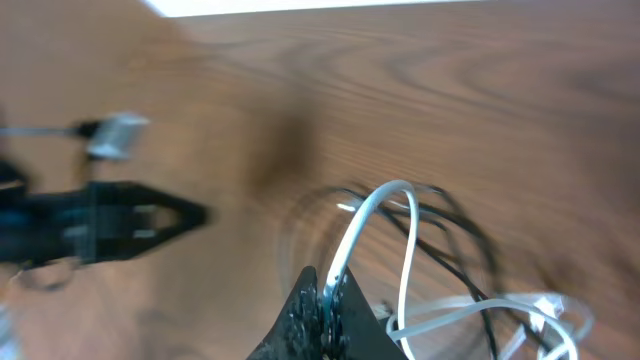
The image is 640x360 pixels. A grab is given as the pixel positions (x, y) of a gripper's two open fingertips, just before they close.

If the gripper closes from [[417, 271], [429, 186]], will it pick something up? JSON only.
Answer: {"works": false, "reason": "slips"}

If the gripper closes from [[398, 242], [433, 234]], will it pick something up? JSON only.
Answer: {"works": true}

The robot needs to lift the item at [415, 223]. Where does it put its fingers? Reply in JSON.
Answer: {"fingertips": [[403, 267], [422, 188]]}

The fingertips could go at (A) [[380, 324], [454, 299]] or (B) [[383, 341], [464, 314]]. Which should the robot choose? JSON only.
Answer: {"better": "B", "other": "misses"}

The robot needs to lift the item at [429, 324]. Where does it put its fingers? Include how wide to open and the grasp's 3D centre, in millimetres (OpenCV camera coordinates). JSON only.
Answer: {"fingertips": [[416, 311], [428, 345]], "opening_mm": 29, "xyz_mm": [95, 135, 291]}

